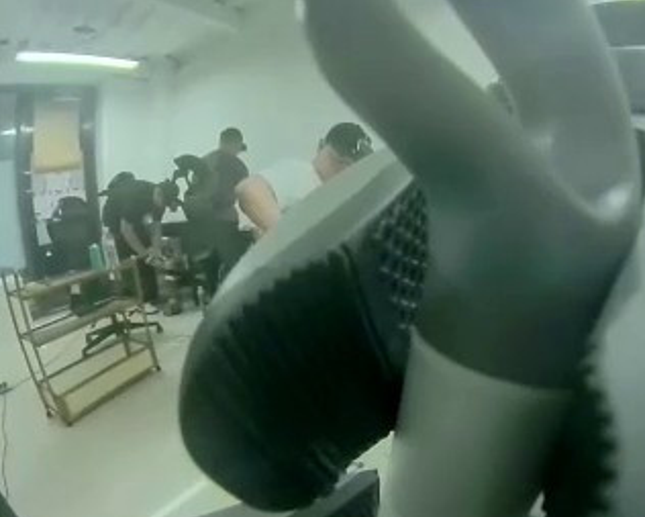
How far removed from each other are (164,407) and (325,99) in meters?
2.40

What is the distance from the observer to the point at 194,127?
11.450 feet

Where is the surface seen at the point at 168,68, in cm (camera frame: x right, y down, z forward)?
(-197.3, -236.1, 358.4)

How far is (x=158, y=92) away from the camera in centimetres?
363.8

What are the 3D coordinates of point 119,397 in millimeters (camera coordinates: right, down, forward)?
(-1177, 719, 1543)

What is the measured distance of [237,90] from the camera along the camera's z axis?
9.911 ft

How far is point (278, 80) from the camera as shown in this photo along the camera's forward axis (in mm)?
2704

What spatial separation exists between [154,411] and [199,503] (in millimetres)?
681

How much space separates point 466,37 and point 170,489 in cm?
287.9

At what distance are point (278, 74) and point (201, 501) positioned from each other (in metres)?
3.06

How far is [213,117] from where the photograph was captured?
3.27 meters

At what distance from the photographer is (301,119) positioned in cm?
260.9

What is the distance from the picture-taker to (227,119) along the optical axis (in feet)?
10.31

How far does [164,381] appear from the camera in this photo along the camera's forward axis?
1.72 metres

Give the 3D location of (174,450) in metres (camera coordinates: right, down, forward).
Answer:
(-0.674, 0.783, 1.152)

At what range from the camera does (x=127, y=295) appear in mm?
1904
